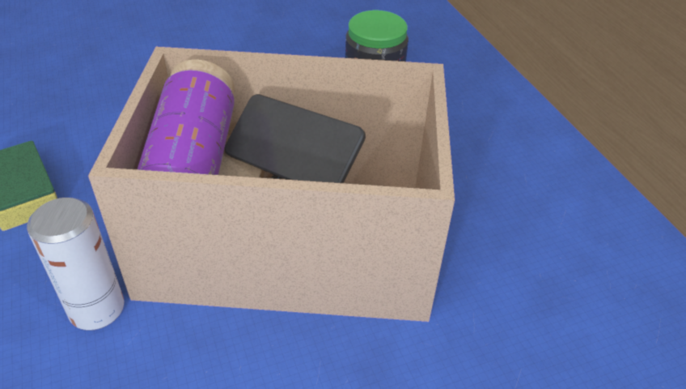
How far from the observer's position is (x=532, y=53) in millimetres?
2731

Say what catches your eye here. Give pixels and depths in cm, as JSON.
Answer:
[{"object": "jar", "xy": [191, 121], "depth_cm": 56.9}, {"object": "phone", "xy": [294, 142], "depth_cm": 60.0}]

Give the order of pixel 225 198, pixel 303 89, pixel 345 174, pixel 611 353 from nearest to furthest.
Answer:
pixel 225 198
pixel 345 174
pixel 611 353
pixel 303 89

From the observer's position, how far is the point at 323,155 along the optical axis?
22.85 inches

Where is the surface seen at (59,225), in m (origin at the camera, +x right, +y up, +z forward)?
(-0.236, -0.026, 0.529)

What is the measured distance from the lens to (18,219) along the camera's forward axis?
0.70m

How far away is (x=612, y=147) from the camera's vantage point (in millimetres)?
2293

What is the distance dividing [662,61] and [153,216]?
272.1cm

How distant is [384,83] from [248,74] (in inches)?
5.64

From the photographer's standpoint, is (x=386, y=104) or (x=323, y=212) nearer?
(x=323, y=212)

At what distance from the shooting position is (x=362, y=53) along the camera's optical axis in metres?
0.84

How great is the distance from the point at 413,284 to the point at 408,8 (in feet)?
2.10

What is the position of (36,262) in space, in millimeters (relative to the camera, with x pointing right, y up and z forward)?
(-323, -72, 670)

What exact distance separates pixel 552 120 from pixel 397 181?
0.870ft

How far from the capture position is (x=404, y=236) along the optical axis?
0.55 meters

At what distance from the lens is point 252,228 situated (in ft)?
1.81

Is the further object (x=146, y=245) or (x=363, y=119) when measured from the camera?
(x=363, y=119)

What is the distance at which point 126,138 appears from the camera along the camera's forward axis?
0.57 meters
